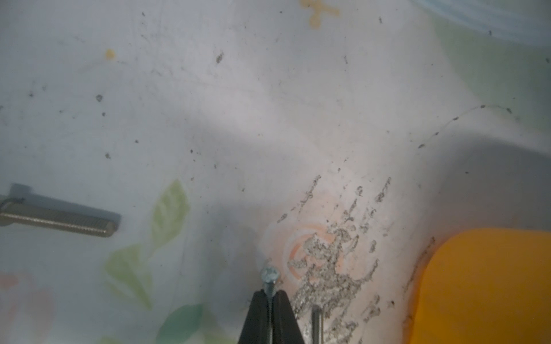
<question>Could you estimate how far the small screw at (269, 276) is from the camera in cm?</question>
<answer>10.3 cm.</answer>
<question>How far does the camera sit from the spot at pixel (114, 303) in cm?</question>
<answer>9.3 cm.</answer>
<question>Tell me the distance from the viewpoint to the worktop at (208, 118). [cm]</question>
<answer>10.0 cm.</answer>
